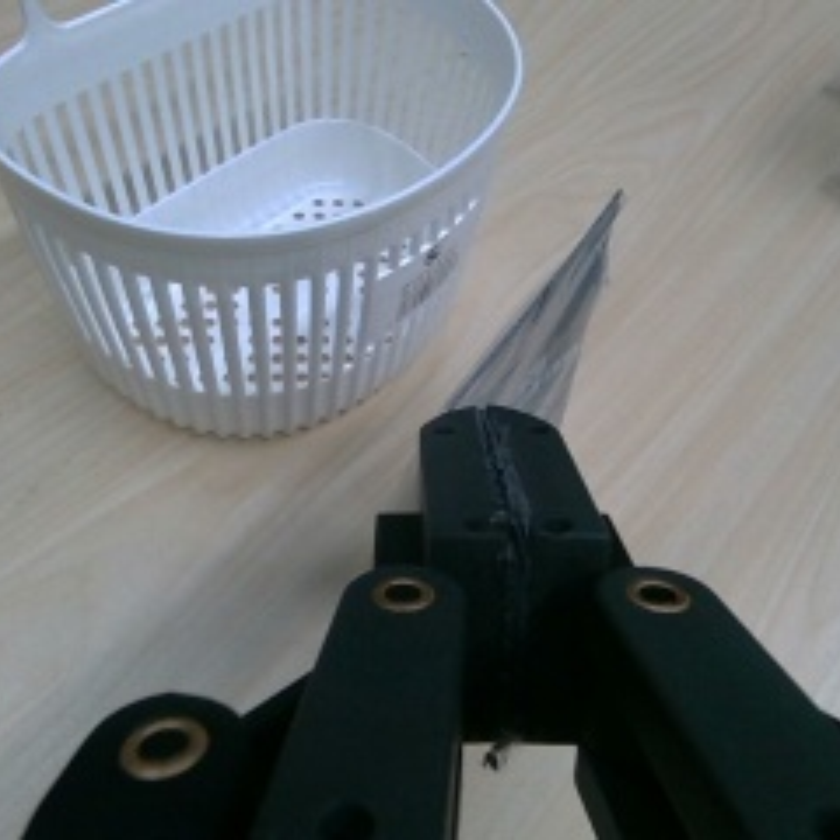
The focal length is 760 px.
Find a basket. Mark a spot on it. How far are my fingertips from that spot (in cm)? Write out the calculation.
Where the fingertips would meet: pixel (481, 470), depth ≈ 11.4 cm
Basket: pixel (239, 145), depth ≈ 29.2 cm
Ahead = object depth - fingertip depth = 29.2 - 11.4 = 17.8 cm
Right of the fingertips ≈ -7.8 cm
Down from the fingertips ≈ -11.4 cm
Distance = sqrt(ahead^2 + right^2 + down^2) = sqrt(17.8^2 + (-7.8)^2 + (-11.4)^2) = 22.5 cm
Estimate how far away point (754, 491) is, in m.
0.276
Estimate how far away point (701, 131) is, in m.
0.398
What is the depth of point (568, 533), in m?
0.083
